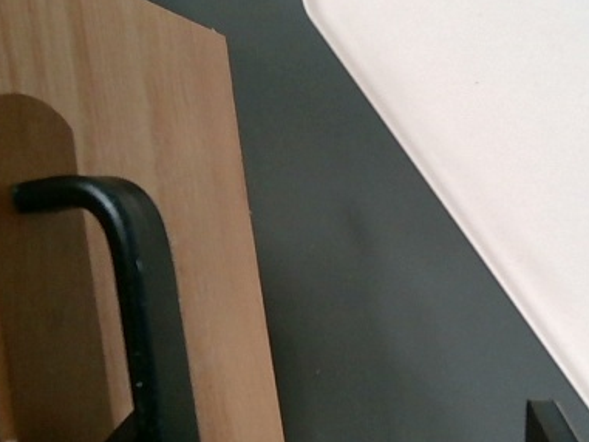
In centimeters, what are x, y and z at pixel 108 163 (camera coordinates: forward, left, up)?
(20.3, 5.9, 1.9)

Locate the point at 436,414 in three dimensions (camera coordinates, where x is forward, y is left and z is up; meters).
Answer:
(0.387, -0.094, -0.128)

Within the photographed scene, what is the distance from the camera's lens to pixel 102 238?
183 mm

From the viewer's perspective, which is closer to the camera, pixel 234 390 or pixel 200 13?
pixel 234 390

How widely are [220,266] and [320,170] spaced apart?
180mm

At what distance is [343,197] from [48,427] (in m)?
0.278

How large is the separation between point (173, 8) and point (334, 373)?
291mm

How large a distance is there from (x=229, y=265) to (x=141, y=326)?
0.404ft

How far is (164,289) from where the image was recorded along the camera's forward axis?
13.7 centimetres

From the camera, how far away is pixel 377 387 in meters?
0.404

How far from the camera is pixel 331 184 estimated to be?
1.341 ft

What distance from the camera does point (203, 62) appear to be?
26.6cm

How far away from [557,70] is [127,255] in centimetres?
29.7

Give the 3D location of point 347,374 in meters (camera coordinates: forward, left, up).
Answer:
(0.414, -0.037, -0.106)

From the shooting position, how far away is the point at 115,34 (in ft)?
0.715

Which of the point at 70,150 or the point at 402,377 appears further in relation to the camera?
the point at 402,377

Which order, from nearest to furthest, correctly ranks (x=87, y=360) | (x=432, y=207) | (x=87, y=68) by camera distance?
(x=87, y=360) → (x=87, y=68) → (x=432, y=207)

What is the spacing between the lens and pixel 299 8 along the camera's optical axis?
0.410 meters

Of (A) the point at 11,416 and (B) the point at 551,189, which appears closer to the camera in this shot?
(A) the point at 11,416

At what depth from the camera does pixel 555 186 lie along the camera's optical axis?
0.342 m

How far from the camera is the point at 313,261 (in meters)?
0.419

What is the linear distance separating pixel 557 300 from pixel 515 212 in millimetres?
59

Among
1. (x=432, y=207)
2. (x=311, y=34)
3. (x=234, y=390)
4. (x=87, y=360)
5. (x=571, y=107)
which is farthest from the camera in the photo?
(x=311, y=34)
